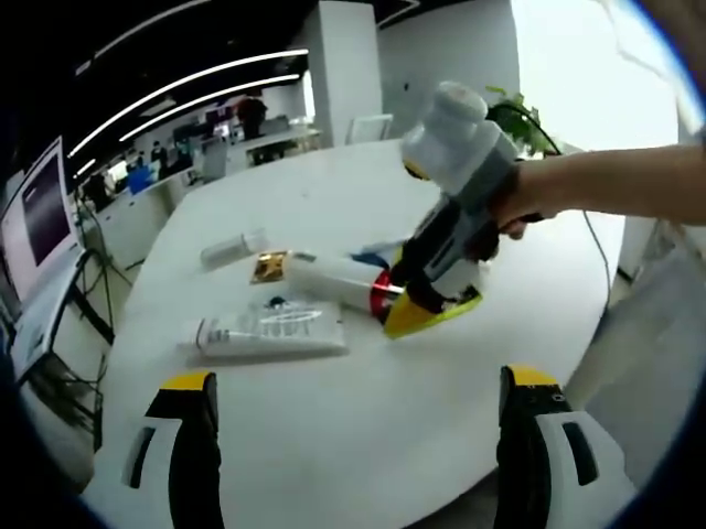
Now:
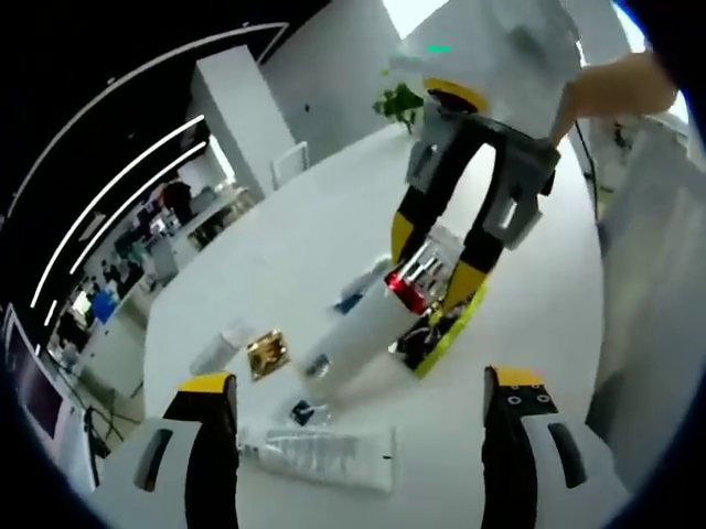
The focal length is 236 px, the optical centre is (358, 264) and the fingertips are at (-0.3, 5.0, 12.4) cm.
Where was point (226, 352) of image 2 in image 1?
[240, 252]
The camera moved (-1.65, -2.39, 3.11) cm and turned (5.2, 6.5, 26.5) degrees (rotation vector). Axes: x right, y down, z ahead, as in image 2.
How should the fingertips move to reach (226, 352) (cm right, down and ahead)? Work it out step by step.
In image 1: (240, 252)
Lens distortion: too large to triangulate
Depth by eye: about 28.9 cm
Right of the camera: about -19.4 cm
Down from the camera: about 12.9 cm
Offset = (right, down, depth) - fingertips = (-19.4, 12.9, 28.9) - (-0.3, 5.0, 12.4) = (-19.1, 7.9, 16.5) cm
Between the fingers? no
